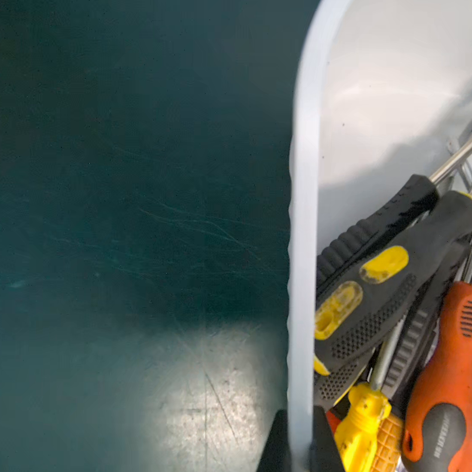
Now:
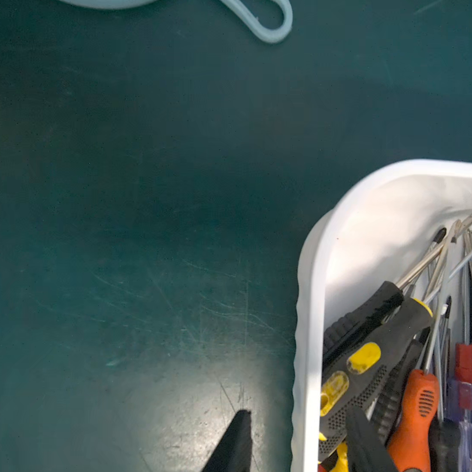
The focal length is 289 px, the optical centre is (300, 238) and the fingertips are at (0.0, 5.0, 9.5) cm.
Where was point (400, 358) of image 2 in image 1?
[435, 270]
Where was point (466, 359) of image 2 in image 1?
out of view
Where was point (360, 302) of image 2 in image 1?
[378, 206]
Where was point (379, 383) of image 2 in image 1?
[405, 298]
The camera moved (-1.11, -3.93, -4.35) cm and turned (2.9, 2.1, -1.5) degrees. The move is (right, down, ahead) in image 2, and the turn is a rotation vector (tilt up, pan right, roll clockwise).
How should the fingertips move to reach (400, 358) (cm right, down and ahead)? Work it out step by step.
In image 1: (435, 270)
Lens distortion: small, but non-square pixels can throw off triangulation
Depth by eye ≈ 16.3 cm
Right of the camera ≈ 5.7 cm
Down from the camera ≈ 6.4 cm
From the fingertips = (right, down, depth) − fingertips = (5.7, 6.4, 16.3) − (0.0, 5.0, 9.5) = (5.7, 1.4, 6.8) cm
Between the fingers? no
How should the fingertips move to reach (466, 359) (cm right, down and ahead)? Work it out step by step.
In image 1: out of view, so can't triangulate
Depth by eye ≈ 18.1 cm
Right of the camera ≈ 10.5 cm
Down from the camera ≈ 7.1 cm
From the fingertips = (right, down, depth) − fingertips = (10.5, 7.1, 18.1) − (0.0, 5.0, 9.5) = (10.5, 2.1, 8.6) cm
Between the fingers? no
